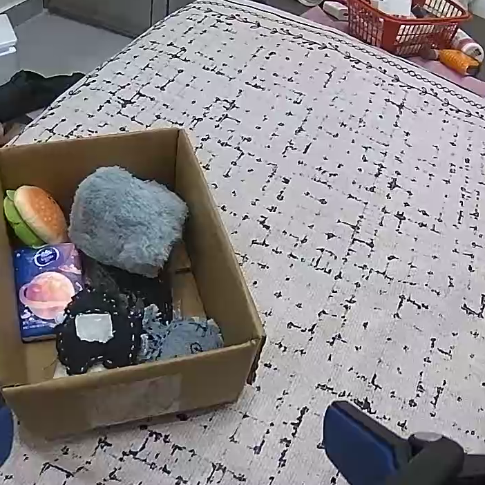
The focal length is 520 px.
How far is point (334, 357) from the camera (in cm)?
38.2
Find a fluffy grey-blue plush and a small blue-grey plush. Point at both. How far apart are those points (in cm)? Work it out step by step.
Fluffy grey-blue plush: pixel (128, 221), depth ≈ 35.9 cm
Small blue-grey plush: pixel (186, 338), depth ≈ 35.8 cm
Gap across the image ≈ 9.2 cm
Depth gap = 35.9 − 35.8 = 0.1 cm
Total distance = √(gap across the image² + depth gap²) = √(9.2² + 0.1²) = 9.2 cm
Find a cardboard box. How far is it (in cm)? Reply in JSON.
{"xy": [217, 252], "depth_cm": 35.3}
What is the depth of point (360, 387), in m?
0.369
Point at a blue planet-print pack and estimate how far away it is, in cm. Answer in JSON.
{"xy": [46, 290], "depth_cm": 38.3}
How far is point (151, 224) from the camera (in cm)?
35.9
